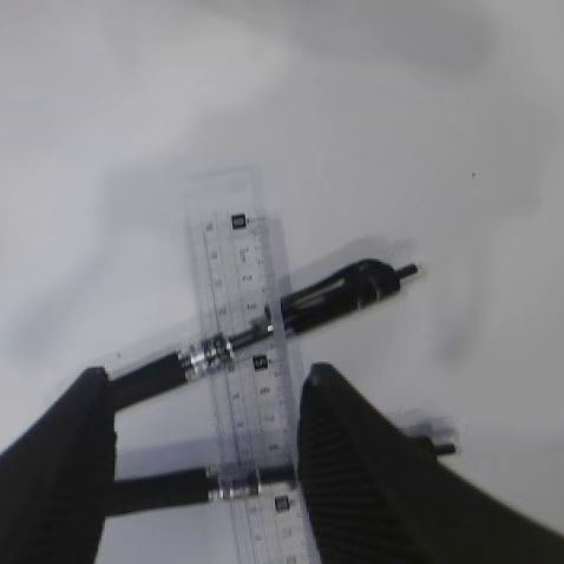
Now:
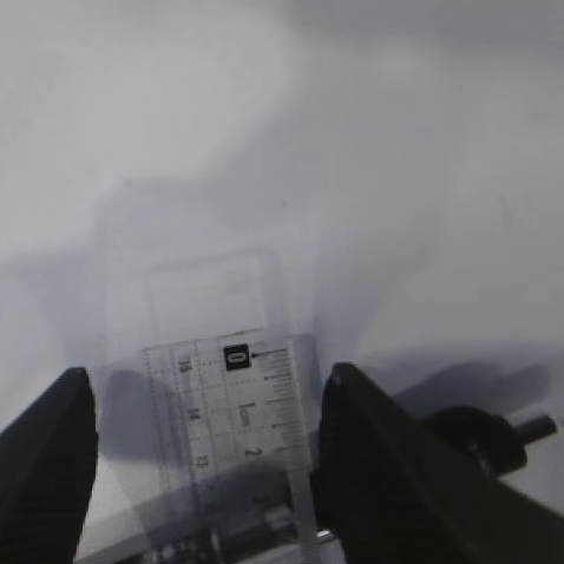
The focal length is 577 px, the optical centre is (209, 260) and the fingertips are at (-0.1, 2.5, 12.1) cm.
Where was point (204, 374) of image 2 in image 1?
[220, 231]
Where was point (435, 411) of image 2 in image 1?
[352, 262]
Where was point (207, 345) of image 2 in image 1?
[221, 213]
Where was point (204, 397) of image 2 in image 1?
[220, 244]
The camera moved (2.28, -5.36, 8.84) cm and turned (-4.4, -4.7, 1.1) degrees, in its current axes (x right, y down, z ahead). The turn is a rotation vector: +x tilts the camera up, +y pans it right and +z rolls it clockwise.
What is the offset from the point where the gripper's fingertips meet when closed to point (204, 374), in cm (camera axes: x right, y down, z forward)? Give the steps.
Match in image 1: (220, 231)
Lens distortion: small
With the camera's turn undone = (220, 231) rotated by (4.4, 4.7, -1.1) degrees = (267, 185)
Parallax in y = 185 − 374 = -189 px
Pixels from centre = 185 − 260 = -75 px
Depth = (focal length × move down − pixels from centre × move ahead) / parallax = (577 × (-5.36) − (-75) × 8.84) / (-189) = (-3092.72 − (-663)) / (-189) = -2429.72 / (-189) = 12.9 cm
Right of the camera = (x − centre x) × depth / focal length = (204 − 209) × 12.9 / 577 = -0.1 cm
Down from the camera = (y − centre y) × depth / focal length = (374 − 260) × 12.9 / 577 = 2.5 cm
From the fingertips = (right, down, depth) − fingertips = (-0.1, 2.5, 12.9) − (-0.1, 2.5, 12.1) = (0.0, 0.0, 0.8) cm
Between the fingers? maybe
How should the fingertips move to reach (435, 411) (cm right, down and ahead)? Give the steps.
Match in image 1: (352, 262)
Lens distortion: small
With the camera's turn undone = (352, 262) rotated by (4.4, 4.7, -1.1) degrees = (403, 214)
Parallax in y = 214 − 411 = -197 px
Pixels from centre = 214 − 260 = -46 px
Depth = (focal length × move down − pixels from centre × move ahead) / parallax = (577 × (-5.36) − (-46) × 8.84) / (-197) = (-3092.72 − (-406.64)) / (-197) = -2686.08 / (-197) = 13.6 cm
Right of the camera = (x − centre x) × depth / focal length = (435 − 209) × 13.6 / 577 = 5.3 cm
Down from the camera = (y − centre y) × depth / focal length = (411 − 260) × 13.6 / 577 = 3.6 cm
From the fingertips = (right, down, depth) − fingertips = (5.3, 3.6, 13.6) − (-0.1, 2.5, 12.1) = (5.4, 1.1, 1.5) cm
Between the fingers? no
